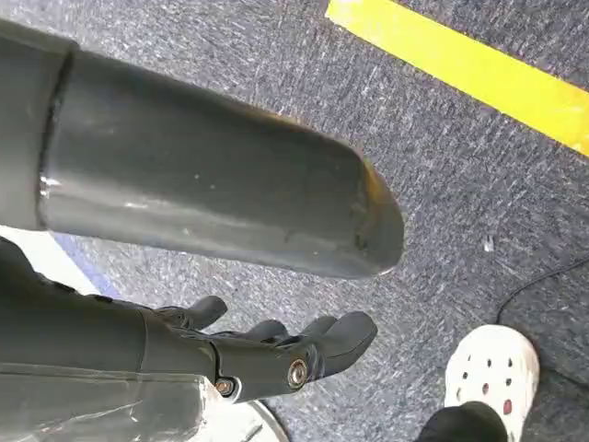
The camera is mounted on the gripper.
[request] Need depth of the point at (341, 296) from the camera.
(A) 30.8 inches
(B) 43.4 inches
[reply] A
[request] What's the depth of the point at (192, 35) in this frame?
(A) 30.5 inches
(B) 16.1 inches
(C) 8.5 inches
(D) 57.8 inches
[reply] A
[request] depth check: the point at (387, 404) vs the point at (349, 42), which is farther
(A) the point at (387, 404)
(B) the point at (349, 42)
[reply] A
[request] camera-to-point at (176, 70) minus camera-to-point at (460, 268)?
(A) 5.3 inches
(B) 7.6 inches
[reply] B
